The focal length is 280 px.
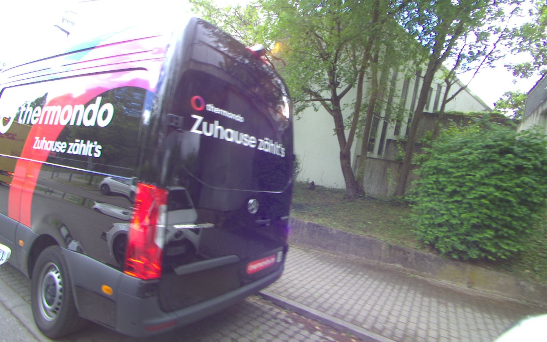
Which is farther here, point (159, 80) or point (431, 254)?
point (431, 254)

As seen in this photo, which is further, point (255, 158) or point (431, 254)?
point (431, 254)

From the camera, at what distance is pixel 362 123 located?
10.3 metres

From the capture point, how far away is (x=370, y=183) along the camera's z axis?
33.4ft

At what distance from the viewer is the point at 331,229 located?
6.12 m

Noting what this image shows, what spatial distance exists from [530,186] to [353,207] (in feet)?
12.5

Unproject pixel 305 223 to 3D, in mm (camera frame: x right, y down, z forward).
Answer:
(707, 994, 6413)

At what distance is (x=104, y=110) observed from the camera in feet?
7.05

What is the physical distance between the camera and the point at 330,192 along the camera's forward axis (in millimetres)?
9702

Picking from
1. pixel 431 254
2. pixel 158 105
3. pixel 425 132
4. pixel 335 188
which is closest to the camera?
pixel 158 105

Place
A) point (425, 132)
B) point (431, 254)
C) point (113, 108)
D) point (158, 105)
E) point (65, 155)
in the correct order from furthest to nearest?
point (425, 132)
point (431, 254)
point (65, 155)
point (113, 108)
point (158, 105)

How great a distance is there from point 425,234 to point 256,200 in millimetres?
4705

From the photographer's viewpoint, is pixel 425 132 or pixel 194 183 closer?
pixel 194 183

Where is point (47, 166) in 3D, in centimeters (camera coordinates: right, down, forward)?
(-195, -10, 242)

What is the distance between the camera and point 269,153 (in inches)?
105

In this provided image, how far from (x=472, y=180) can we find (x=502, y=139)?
0.81m

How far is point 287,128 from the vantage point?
2987mm

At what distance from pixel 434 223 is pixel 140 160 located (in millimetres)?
5314

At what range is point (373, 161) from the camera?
401 inches

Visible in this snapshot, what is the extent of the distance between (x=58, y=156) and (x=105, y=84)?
2.40 ft

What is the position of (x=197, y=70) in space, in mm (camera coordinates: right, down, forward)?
(-518, -696, 1887)

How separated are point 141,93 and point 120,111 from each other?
0.40m

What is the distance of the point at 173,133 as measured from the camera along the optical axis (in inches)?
72.2
